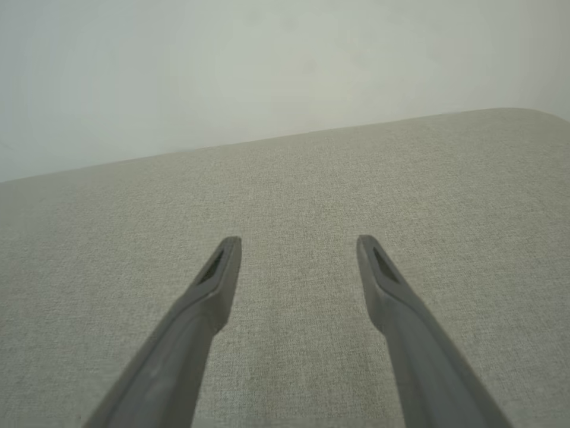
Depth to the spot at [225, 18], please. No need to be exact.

Close to 47cm.

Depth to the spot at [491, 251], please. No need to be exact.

Close to 20cm.

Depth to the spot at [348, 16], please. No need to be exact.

Close to 46cm.

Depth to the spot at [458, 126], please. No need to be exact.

Close to 36cm.

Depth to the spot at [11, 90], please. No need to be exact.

Close to 55cm.

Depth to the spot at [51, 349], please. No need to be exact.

Close to 20cm.

